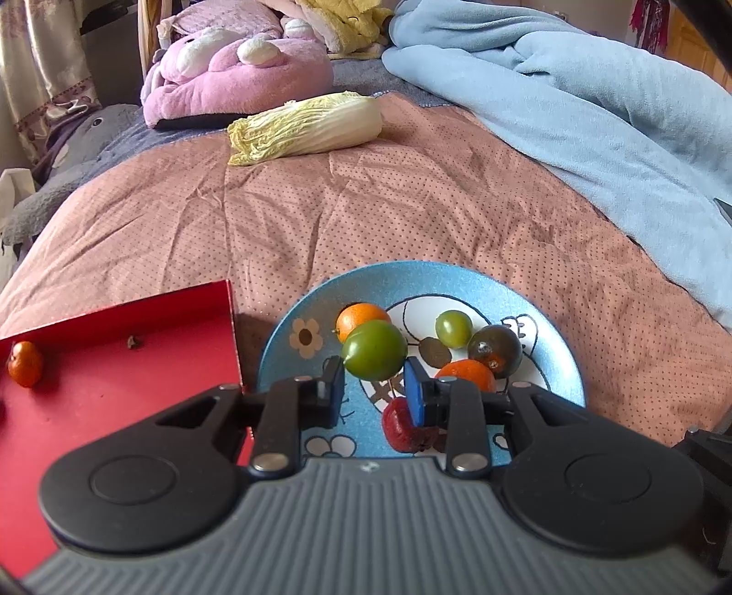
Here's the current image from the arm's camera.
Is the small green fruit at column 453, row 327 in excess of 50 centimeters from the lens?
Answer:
no
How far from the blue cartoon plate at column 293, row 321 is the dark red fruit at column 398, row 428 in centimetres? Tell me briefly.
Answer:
Approximately 9.9 centimeters.
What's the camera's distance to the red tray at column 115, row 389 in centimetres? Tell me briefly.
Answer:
Somewhere near 18.9 centimeters.
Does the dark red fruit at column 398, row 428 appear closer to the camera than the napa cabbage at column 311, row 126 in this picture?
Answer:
yes
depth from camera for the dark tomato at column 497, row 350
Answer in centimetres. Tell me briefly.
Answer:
Looks like 20.4 centimeters.
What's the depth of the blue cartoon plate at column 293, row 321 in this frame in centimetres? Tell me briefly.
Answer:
The depth is 22.1 centimeters.
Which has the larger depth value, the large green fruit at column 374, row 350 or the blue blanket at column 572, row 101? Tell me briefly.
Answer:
The blue blanket is deeper.
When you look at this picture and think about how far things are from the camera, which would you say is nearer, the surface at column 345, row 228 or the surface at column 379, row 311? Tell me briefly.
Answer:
The surface at column 379, row 311 is closest.
